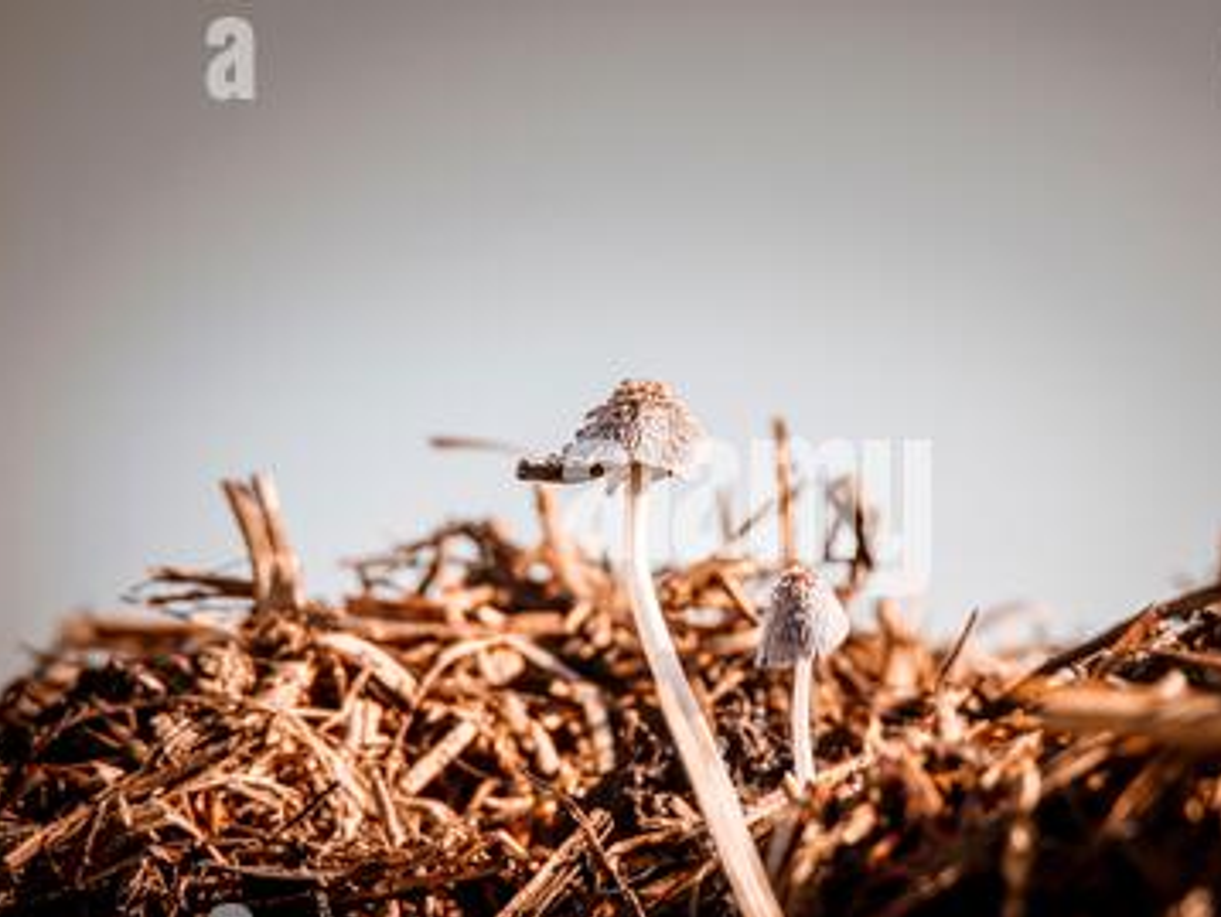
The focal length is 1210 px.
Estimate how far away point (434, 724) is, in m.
0.187
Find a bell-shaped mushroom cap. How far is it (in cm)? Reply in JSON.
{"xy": [639, 431], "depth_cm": 14.3}
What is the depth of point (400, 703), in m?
0.187
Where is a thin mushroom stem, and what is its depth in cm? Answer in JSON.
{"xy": [707, 761], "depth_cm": 12.6}
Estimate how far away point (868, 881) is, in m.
0.111
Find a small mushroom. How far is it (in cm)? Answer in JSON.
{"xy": [636, 465], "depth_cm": 14.9}
